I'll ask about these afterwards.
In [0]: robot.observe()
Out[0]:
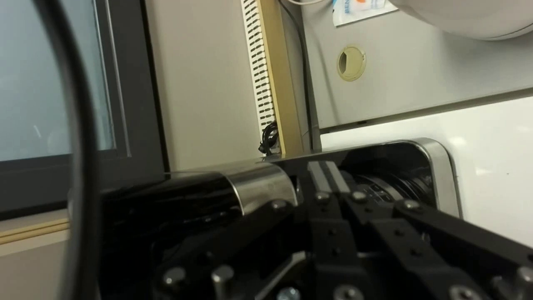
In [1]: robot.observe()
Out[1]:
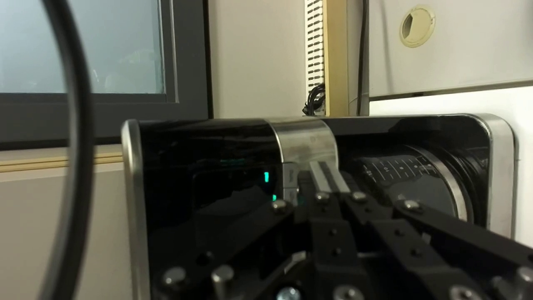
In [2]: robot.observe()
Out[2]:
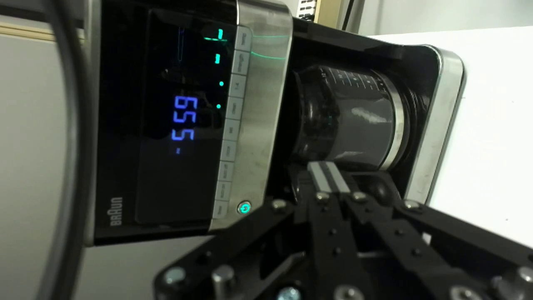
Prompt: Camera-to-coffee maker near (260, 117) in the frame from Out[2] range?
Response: 23.3 centimetres

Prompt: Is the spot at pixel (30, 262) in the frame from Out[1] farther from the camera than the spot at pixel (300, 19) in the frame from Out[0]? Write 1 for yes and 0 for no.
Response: 0

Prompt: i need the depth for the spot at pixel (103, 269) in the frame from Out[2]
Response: 51.9 centimetres

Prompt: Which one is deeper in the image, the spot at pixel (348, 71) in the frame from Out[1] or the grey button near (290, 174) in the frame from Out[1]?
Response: The spot at pixel (348, 71) in the frame from Out[1]

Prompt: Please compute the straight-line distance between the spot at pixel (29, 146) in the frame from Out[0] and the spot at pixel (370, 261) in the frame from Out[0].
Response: 52.5 centimetres

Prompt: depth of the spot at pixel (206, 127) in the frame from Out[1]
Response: 18.9 centimetres

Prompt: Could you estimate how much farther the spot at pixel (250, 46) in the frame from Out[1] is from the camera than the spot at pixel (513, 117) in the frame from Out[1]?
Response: 27.5 centimetres

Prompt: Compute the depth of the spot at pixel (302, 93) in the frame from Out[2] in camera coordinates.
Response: 28.5 centimetres

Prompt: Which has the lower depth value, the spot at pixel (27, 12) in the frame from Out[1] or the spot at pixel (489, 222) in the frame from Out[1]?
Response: The spot at pixel (489, 222) in the frame from Out[1]

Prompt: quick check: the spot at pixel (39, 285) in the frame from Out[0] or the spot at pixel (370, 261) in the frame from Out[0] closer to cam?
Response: The spot at pixel (370, 261) in the frame from Out[0]

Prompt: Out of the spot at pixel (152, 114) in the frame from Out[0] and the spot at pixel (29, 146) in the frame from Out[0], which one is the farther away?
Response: The spot at pixel (152, 114) in the frame from Out[0]

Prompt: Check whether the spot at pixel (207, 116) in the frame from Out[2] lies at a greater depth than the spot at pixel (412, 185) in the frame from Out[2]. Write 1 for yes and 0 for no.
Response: 0

